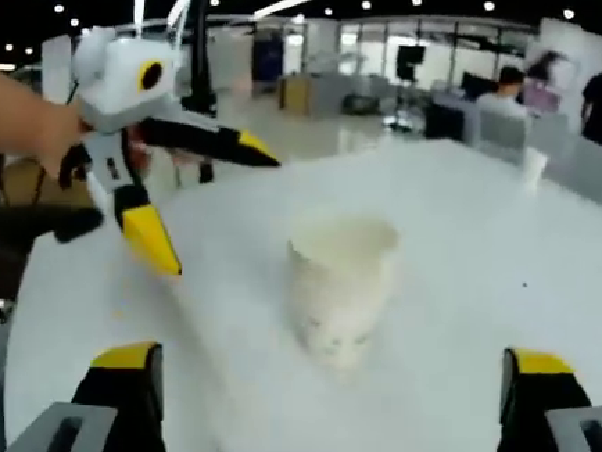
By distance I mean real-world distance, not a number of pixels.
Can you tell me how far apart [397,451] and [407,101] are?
5565 mm

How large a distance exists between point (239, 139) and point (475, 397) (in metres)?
0.303

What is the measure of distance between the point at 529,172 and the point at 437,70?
17.178ft

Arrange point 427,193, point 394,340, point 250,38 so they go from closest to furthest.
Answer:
point 394,340, point 427,193, point 250,38

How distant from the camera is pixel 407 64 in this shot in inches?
145.46

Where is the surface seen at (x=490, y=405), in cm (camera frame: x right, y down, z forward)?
(14.8, 14.8, 16.7)

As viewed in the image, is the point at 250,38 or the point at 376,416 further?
the point at 250,38

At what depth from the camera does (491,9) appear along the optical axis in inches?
120.23

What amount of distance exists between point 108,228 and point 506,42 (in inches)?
228.01

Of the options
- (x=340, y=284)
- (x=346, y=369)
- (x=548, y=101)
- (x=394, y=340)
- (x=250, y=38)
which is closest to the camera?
(x=340, y=284)

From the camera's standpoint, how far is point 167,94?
211 mm

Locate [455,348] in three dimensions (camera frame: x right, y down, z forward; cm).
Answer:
(13.9, 11.4, 22.5)

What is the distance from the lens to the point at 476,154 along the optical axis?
790 millimetres

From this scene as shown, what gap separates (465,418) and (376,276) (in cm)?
14.2

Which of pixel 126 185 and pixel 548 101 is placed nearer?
pixel 126 185

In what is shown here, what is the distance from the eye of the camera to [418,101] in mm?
4731

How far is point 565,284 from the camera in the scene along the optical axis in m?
0.274

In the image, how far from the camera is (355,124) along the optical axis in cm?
475.0

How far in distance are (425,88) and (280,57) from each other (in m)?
2.901

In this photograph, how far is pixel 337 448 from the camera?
158 millimetres

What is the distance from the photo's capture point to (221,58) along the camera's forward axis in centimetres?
523.5

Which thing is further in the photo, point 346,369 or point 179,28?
point 179,28

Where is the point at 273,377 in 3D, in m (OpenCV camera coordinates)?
(-0.024, 0.121, 0.212)
